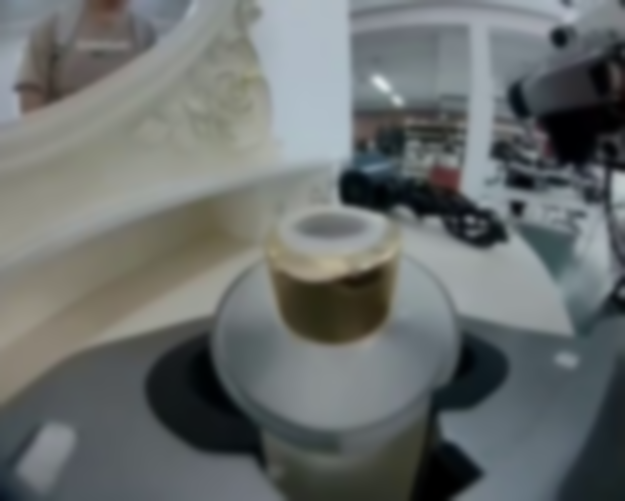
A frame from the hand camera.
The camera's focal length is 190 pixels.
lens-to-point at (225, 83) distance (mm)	196
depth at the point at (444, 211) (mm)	205
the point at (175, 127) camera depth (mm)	181
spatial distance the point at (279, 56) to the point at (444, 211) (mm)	426
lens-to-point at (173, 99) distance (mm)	162
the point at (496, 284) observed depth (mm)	132
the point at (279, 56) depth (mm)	274
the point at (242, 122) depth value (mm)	243
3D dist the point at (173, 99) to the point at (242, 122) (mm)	104
